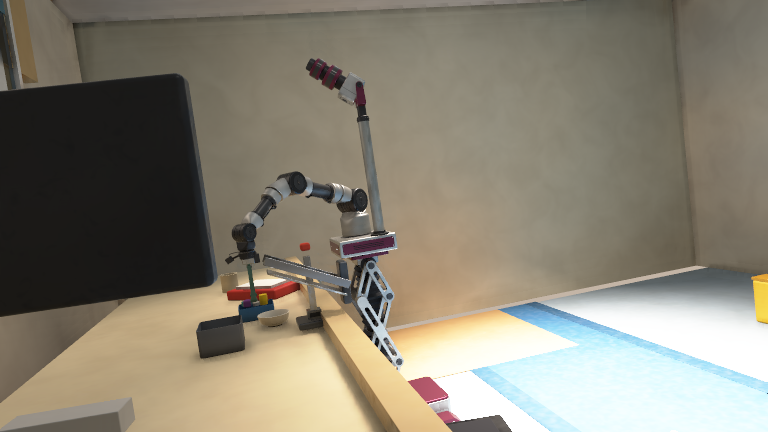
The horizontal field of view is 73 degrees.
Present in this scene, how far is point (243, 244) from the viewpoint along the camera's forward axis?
206.3cm

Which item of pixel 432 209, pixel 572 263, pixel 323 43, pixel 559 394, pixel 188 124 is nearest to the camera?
pixel 188 124

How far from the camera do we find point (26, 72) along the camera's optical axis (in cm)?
292.7

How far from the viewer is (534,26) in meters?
5.284

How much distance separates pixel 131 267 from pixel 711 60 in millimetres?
6095

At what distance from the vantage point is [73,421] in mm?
805

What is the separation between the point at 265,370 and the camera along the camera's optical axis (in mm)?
1468

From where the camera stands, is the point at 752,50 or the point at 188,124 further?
the point at 752,50

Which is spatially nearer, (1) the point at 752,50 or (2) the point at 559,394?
(2) the point at 559,394

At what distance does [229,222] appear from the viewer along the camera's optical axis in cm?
458.3

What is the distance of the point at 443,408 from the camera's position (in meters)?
2.599

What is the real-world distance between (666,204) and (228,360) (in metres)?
5.514

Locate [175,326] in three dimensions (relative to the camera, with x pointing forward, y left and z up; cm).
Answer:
(217.4, 86.8, -46.0)

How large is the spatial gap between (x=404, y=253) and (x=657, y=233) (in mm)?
2905

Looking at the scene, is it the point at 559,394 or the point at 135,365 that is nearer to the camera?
the point at 135,365

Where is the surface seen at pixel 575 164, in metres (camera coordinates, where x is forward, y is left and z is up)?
(5.448, -1.998, 0.537)

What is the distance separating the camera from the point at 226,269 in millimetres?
4587

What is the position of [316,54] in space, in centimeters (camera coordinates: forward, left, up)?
(473.6, 61.2, 146.5)

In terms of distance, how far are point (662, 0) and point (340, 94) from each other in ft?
16.160

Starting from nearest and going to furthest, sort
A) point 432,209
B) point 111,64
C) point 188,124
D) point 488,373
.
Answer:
point 188,124, point 488,373, point 111,64, point 432,209

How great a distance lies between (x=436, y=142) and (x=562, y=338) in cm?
213.3

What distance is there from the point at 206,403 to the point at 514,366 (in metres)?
2.725

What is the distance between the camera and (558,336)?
408.0 cm
